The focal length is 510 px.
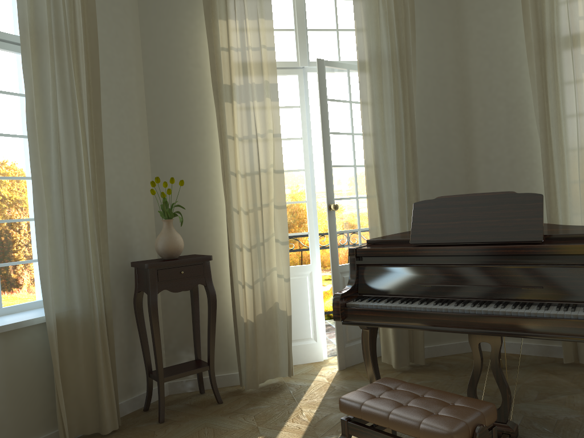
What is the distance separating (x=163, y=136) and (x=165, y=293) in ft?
4.16

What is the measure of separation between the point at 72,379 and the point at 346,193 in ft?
8.56

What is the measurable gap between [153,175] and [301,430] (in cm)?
222

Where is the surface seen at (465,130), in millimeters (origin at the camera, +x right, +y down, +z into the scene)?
(1587, -805, 4622)

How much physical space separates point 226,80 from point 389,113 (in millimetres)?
1401

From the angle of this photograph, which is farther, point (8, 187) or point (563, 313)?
point (8, 187)

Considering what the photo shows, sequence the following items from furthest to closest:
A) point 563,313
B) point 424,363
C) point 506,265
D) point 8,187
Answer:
point 424,363, point 8,187, point 506,265, point 563,313

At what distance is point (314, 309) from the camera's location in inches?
183

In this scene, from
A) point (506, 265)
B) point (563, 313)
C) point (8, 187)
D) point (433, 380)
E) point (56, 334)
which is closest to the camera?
point (563, 313)

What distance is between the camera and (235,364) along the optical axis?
4.20 m

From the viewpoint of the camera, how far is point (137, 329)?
12.7 feet

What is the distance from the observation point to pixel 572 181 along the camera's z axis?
4051 millimetres

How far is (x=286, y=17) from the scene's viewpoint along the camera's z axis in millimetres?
4597

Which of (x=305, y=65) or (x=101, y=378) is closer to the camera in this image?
(x=101, y=378)

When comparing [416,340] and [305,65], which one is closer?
[416,340]

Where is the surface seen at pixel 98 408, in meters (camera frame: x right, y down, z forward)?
(-1.29, 1.26, 3.36)

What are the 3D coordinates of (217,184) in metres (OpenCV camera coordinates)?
(-0.61, -0.28, 4.16)

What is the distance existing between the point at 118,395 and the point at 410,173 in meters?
2.89

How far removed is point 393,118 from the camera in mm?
4319

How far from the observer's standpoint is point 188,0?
13.5 feet

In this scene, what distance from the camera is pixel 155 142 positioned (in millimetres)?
4061

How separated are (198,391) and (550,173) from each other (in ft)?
11.0

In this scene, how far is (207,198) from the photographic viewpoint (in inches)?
163
